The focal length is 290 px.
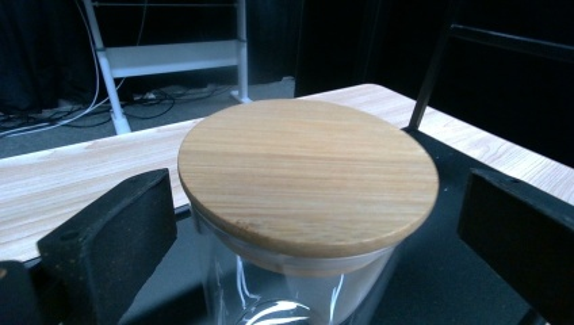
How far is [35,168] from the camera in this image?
0.282 metres

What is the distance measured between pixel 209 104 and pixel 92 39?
0.714 metres

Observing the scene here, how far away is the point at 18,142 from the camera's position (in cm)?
141.8

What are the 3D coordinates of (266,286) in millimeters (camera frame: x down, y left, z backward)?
(31, 5, -72)

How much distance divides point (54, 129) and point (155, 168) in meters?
1.669

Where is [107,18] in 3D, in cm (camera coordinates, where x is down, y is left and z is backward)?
(-77.2, 95.8, -155.6)

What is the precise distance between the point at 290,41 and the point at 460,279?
7.658 ft

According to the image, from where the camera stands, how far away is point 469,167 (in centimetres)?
31.4

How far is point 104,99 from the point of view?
5.743 feet

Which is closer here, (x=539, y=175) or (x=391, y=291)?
(x=391, y=291)

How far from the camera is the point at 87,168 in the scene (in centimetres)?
28.7

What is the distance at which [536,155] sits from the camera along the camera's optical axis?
37.8 cm

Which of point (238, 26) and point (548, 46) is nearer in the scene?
point (548, 46)

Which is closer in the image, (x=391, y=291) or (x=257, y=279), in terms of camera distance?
(x=257, y=279)

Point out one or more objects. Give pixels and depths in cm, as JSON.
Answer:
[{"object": "round wooden lid", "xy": [307, 174], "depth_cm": 7.1}]

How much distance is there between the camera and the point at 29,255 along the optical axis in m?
0.203

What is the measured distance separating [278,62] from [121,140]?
213.7 cm

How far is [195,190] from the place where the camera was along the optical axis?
63mm
